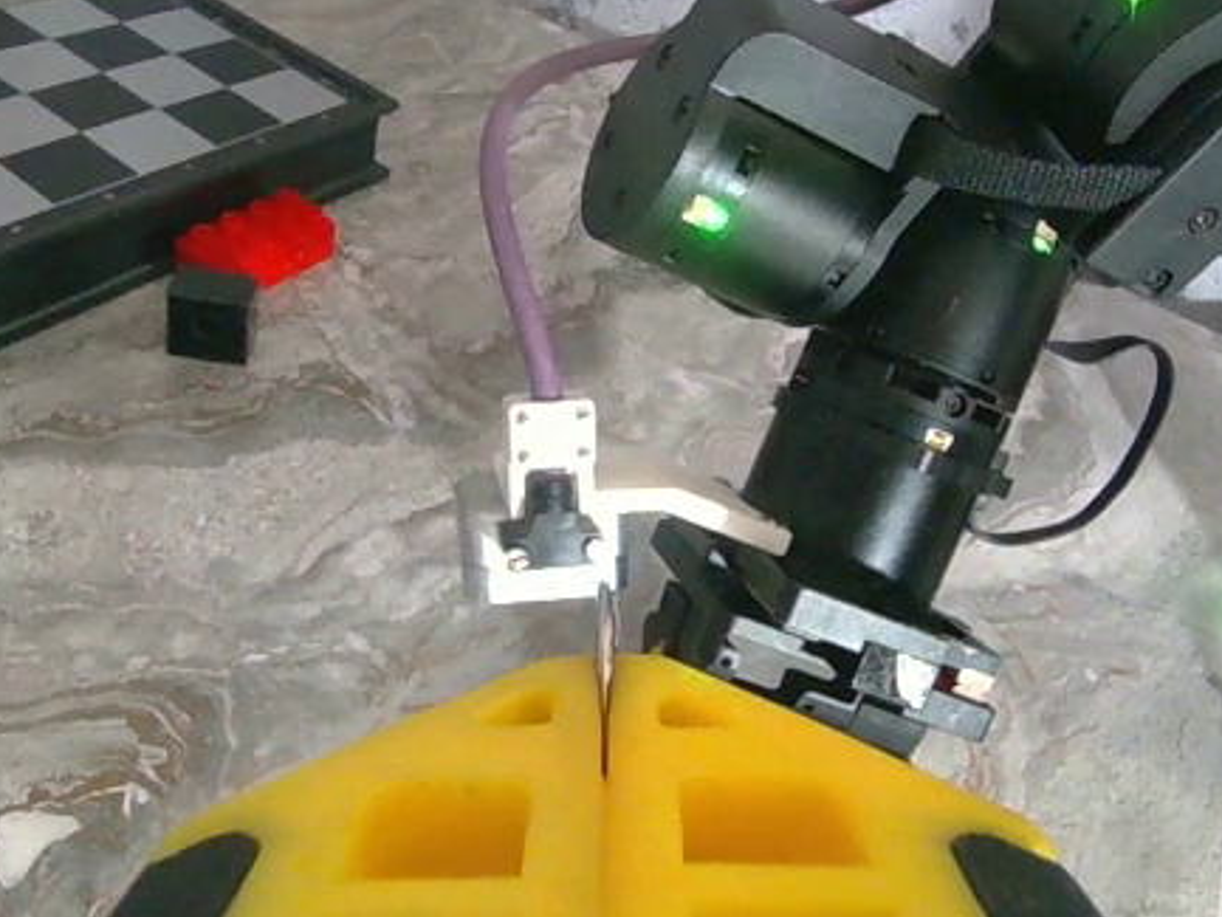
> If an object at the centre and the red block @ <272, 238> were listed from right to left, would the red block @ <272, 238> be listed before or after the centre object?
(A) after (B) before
(A) after
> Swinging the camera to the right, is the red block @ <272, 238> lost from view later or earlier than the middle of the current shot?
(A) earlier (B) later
(A) earlier
